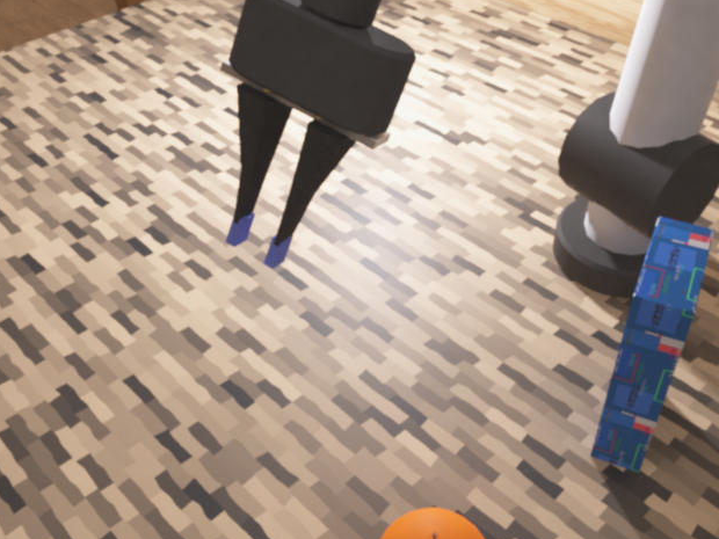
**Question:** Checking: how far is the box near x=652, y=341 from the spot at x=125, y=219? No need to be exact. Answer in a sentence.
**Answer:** The Euclidean distance from the box near x=652, y=341 to the spot at x=125, y=219 measures 587 mm.

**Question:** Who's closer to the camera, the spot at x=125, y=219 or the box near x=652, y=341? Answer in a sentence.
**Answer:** The spot at x=125, y=219 and the box near x=652, y=341 differ in depth, and the closer of them is the box near x=652, y=341.

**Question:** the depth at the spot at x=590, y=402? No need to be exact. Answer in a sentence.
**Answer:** Looking through the camera, the spot at x=590, y=402 is about 670 mm away.

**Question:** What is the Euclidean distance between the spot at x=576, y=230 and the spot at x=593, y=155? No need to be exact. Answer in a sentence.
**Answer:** The real-world distance between the spot at x=576, y=230 and the spot at x=593, y=155 is approximately 97 mm.

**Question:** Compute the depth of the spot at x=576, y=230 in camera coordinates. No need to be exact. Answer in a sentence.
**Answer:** Seen from the camera, the spot at x=576, y=230 lies at a depth of 787 mm.

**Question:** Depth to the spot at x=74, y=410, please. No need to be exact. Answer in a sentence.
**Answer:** The photo places the spot at x=74, y=410 at a depth of 687 mm.

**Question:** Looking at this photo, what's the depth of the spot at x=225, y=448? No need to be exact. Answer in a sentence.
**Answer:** The spot at x=225, y=448 lies at roughly 652 mm from the camera.

